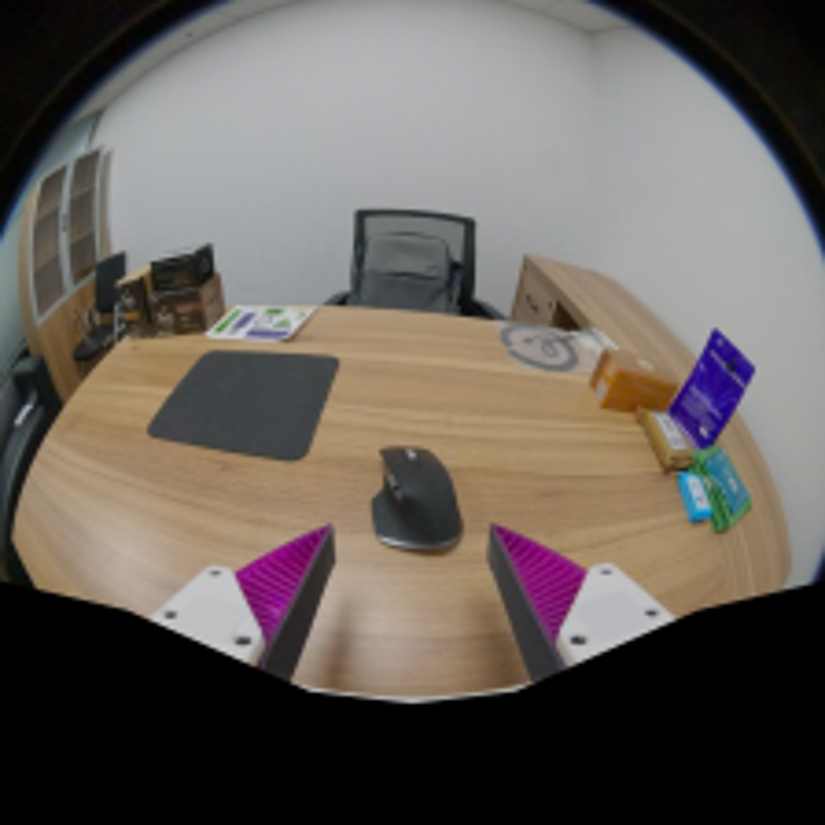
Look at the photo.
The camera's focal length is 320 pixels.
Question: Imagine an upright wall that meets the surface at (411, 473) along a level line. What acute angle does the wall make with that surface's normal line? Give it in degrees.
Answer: approximately 16 degrees

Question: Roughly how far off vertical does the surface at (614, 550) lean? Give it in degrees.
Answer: approximately 90 degrees

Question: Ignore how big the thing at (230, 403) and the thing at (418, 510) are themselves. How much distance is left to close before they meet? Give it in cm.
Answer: approximately 8.7 centimeters

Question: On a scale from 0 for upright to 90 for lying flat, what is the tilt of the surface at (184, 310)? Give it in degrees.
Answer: approximately 1 degree

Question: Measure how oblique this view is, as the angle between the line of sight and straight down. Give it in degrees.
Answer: approximately 48 degrees

